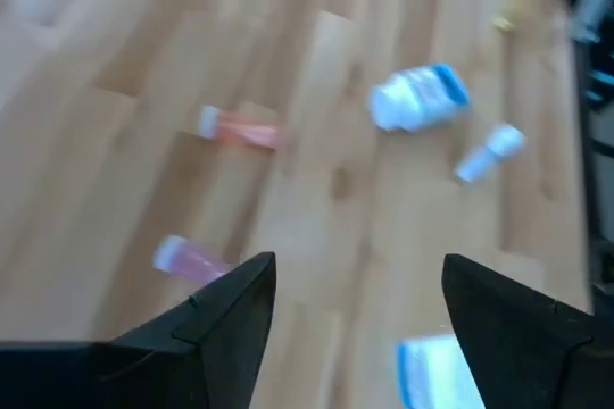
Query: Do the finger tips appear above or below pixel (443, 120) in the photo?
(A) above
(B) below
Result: (B)
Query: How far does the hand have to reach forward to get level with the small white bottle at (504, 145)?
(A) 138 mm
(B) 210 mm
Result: (B)
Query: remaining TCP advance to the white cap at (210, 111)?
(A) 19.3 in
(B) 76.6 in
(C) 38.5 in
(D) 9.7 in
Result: (D)
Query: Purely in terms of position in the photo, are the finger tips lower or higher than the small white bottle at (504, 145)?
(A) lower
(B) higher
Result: (A)
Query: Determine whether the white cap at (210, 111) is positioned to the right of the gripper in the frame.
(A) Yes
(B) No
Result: (B)
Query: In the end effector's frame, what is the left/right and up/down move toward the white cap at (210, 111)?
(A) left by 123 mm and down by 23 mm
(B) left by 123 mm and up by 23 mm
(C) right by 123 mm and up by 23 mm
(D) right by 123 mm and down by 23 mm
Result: (B)
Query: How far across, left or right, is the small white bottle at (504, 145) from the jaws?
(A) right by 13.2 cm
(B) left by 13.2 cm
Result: (A)
